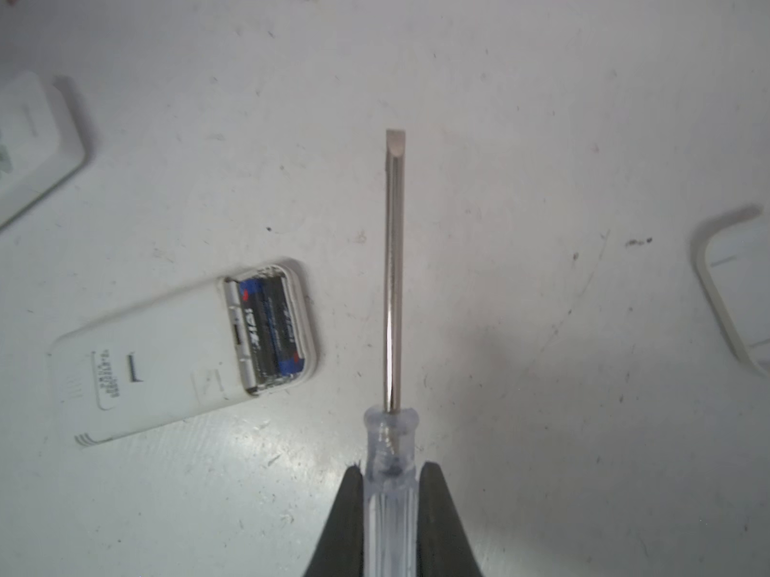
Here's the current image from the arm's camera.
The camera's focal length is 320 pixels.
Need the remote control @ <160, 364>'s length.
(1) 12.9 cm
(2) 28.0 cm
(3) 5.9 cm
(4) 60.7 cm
1
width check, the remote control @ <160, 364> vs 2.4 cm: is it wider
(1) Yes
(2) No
1
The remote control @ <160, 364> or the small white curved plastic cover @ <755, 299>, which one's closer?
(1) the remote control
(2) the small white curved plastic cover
2
